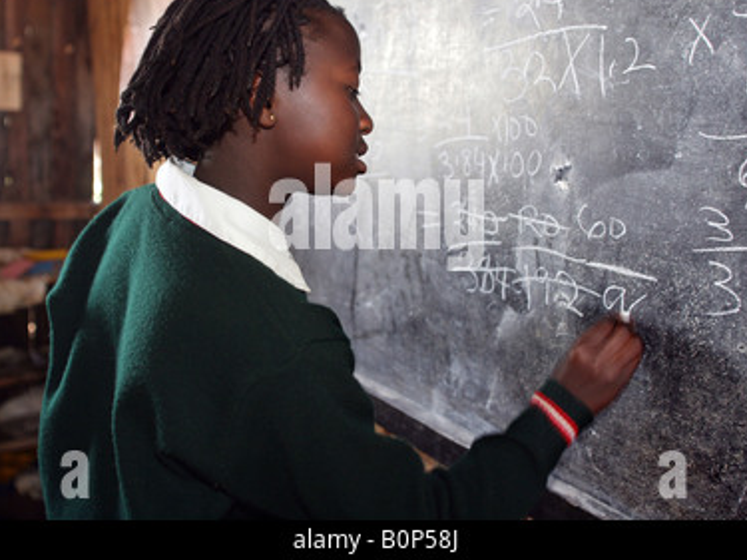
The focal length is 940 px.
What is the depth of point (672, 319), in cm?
97.3
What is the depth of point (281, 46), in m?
0.874
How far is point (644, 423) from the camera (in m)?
1.021
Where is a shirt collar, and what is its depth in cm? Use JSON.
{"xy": [228, 220], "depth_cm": 83.7}
